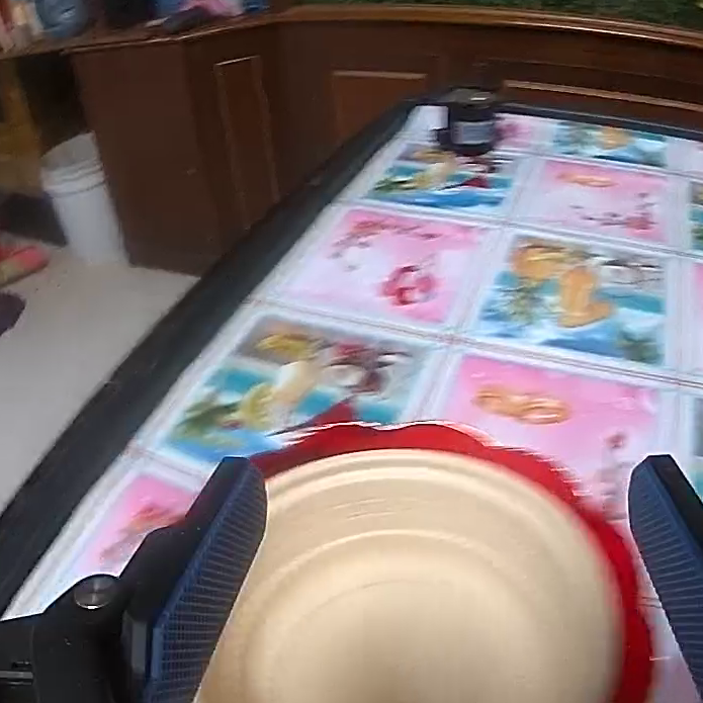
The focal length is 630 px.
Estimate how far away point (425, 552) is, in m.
0.229
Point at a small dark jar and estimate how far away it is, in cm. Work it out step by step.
Position in the image: (471, 120)
Opposite edges: (461, 156), (480, 89)
Size in pixels = sqrt((480 - 461)**2 + (156 - 89)**2) = 70 px
Real size ~ 7.1 cm
Depth = focal length * real size / size in pixels = 630 * 7.1 / 70 = 63.9 cm
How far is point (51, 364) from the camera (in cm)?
144.7
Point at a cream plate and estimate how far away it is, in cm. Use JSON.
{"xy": [396, 657], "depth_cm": 20.1}
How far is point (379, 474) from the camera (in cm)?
22.7
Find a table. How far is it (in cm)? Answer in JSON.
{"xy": [579, 264], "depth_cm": 46.7}
